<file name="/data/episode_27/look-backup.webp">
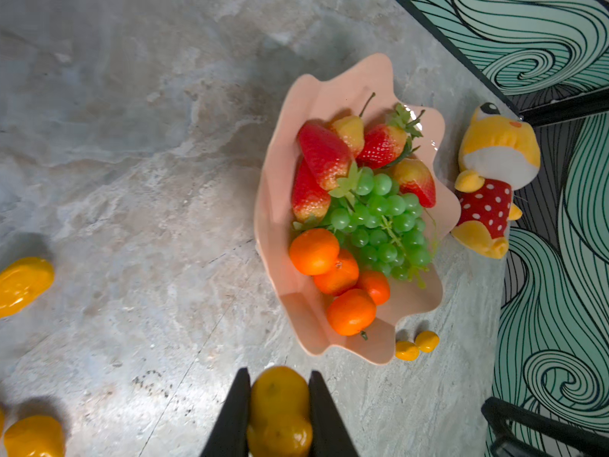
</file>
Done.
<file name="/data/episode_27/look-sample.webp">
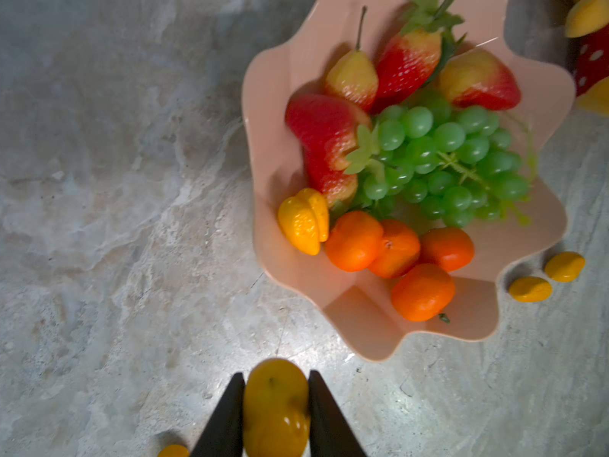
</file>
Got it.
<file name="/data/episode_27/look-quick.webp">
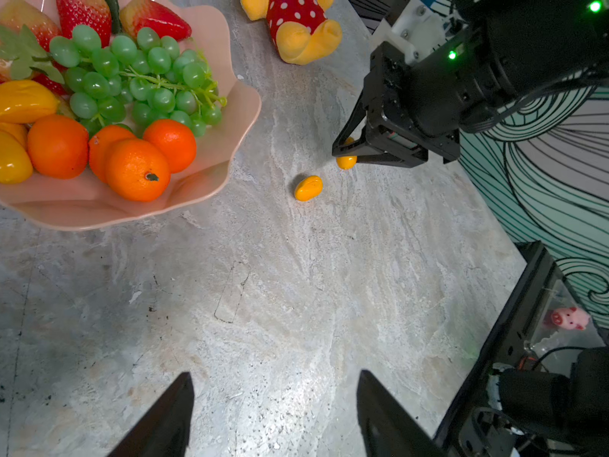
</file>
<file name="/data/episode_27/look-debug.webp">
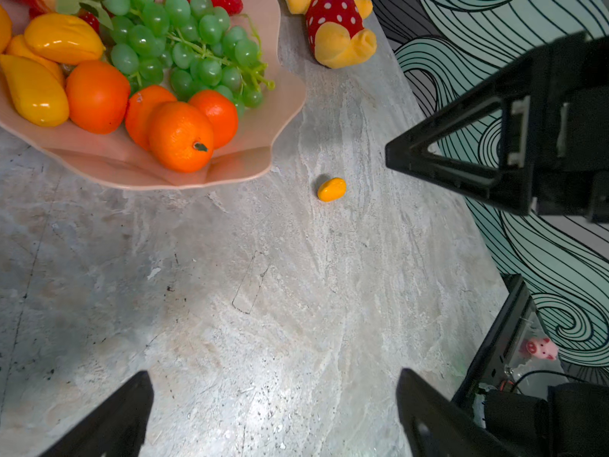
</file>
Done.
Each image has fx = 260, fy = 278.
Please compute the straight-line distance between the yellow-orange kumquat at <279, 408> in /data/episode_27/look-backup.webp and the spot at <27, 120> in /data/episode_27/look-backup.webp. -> about 21.2 cm
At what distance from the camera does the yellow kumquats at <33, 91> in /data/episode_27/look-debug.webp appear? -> about 12.5 cm
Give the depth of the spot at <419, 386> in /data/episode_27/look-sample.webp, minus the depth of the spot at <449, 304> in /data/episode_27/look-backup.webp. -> -17.0 cm
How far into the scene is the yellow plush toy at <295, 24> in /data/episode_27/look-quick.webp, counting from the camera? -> about 31.4 cm
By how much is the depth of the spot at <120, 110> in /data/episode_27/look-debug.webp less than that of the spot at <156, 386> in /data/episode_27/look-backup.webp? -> 3.0 cm
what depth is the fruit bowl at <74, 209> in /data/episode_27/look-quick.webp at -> about 15.5 cm
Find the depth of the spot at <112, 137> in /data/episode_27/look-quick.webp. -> about 17.7 cm
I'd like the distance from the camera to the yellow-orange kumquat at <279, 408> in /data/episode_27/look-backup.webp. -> about 7.4 cm
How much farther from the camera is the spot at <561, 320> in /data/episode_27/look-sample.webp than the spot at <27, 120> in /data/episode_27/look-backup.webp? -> 19.1 cm
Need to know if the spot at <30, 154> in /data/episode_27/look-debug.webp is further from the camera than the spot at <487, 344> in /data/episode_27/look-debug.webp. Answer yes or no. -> no
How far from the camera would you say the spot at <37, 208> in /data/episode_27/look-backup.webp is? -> about 14.5 cm
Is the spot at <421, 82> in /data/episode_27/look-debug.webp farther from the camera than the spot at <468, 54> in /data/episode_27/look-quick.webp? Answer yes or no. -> yes
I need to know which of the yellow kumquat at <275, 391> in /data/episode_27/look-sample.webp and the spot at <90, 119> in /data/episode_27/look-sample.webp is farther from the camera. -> the spot at <90, 119> in /data/episode_27/look-sample.webp
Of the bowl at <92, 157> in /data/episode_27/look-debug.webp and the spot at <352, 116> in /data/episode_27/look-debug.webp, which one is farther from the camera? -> the spot at <352, 116> in /data/episode_27/look-debug.webp
